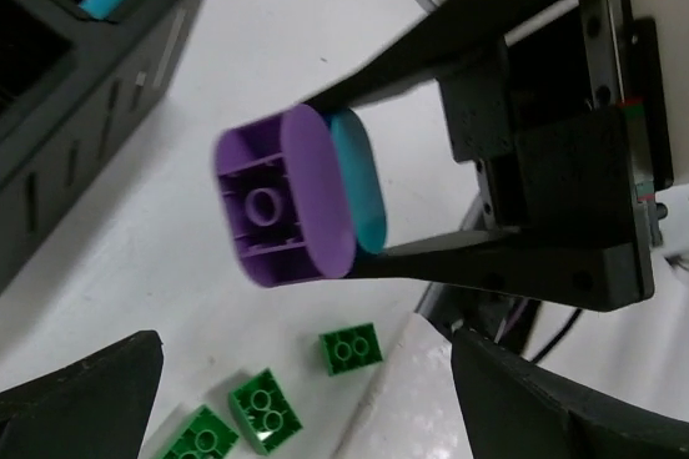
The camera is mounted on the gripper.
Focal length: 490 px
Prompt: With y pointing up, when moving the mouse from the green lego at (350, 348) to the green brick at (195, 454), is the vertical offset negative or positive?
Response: negative

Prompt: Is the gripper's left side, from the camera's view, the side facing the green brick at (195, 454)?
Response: yes

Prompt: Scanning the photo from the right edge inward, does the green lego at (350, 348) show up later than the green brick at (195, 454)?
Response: no

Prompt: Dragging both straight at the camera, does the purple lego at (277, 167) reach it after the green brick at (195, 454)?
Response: no

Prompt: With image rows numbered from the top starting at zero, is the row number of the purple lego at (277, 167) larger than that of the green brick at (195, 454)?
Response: no

